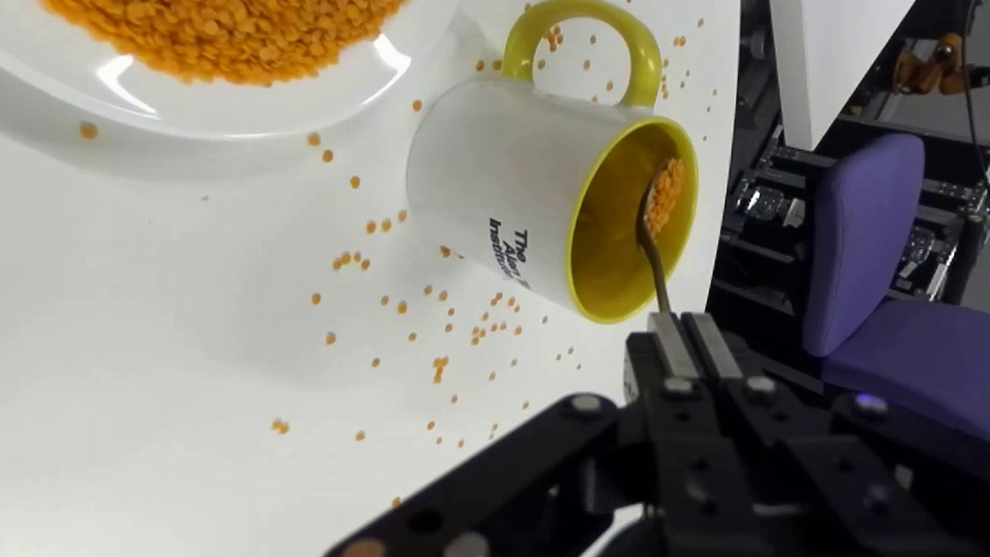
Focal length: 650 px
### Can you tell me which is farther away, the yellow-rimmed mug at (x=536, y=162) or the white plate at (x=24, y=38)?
yellow-rimmed mug

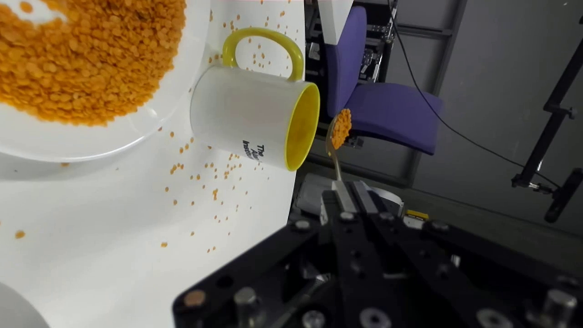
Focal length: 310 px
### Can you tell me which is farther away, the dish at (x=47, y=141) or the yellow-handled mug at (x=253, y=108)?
yellow-handled mug

